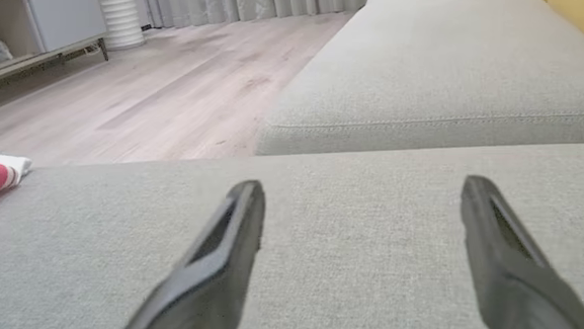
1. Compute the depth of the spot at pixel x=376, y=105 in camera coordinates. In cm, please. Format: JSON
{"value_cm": 67.8}
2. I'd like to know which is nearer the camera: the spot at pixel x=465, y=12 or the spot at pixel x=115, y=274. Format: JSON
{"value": "spot at pixel x=115, y=274"}
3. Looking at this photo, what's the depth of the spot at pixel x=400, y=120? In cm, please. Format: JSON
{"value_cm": 64.9}
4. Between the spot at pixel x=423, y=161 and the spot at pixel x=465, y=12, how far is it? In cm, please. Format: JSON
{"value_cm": 77.6}
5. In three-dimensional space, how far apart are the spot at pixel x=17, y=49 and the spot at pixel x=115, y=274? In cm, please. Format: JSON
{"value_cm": 279.5}
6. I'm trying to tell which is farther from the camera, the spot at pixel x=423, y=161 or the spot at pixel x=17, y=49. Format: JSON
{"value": "spot at pixel x=17, y=49"}
